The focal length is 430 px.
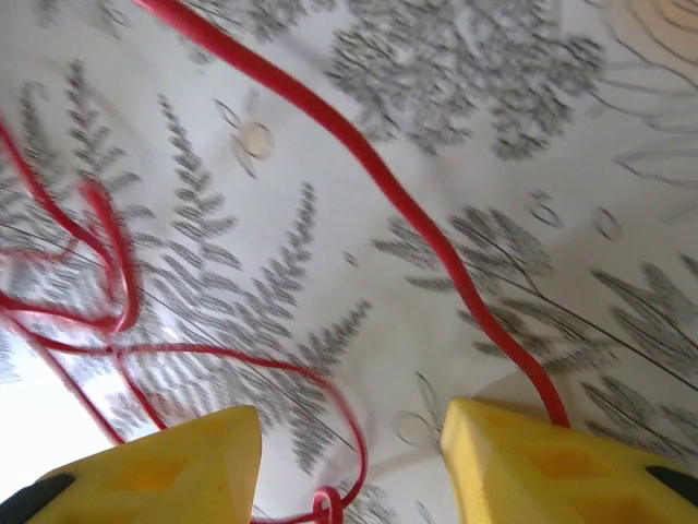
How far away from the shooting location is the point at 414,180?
0.085m

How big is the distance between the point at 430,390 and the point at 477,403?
1.0 cm

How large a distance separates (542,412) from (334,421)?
47 millimetres

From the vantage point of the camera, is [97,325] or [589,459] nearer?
[589,459]

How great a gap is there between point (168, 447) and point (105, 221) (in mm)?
70

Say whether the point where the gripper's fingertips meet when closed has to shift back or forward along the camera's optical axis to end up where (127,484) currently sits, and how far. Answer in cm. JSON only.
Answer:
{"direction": "back", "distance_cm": 2.7}

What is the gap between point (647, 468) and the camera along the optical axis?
6.3 centimetres

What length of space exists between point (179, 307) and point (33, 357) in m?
0.067

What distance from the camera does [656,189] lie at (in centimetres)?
7.1

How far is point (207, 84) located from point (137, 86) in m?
0.021

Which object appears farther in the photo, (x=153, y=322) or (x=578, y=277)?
(x=153, y=322)

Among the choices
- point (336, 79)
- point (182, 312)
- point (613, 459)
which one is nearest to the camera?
point (613, 459)

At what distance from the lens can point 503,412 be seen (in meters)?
0.084

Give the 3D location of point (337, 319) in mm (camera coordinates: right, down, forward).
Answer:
(-3, 13, 97)

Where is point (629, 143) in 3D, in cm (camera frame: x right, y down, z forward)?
(4.7, -2.0, 7.1)

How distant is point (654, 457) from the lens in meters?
0.066

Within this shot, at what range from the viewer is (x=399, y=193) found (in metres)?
0.086

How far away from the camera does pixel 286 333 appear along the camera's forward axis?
0.102m

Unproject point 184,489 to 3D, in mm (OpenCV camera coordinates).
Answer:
(-24, 33, 60)

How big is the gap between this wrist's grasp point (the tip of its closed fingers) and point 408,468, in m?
0.018

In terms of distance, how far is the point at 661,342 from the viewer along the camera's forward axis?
75mm

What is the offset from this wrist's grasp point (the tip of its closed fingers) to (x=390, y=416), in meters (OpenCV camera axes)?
(0.008, 0.000, 0.003)

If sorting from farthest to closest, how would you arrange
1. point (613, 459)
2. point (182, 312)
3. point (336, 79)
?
1. point (182, 312)
2. point (336, 79)
3. point (613, 459)

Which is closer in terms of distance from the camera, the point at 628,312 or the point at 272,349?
the point at 628,312

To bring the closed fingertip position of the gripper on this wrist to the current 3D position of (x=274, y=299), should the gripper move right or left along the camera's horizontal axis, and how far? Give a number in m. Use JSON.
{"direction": "left", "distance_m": 0.020}

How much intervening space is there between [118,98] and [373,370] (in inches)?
3.60

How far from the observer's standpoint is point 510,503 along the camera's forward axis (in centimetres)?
6.3
